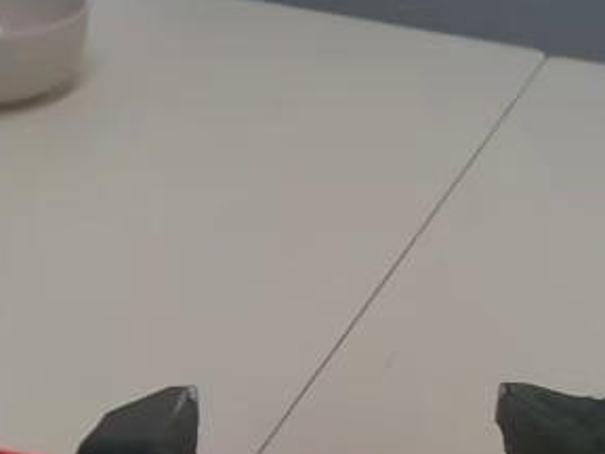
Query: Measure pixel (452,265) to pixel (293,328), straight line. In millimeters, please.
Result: Straight line: 94 mm.
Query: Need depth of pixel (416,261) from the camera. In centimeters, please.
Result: Close to 40.7 cm.
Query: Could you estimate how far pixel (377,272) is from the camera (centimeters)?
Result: About 39.8 cm from the camera.
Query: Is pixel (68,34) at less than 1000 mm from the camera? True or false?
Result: true
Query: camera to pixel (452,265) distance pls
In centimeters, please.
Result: 40.5 cm.
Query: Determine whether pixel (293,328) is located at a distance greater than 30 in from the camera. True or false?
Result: false
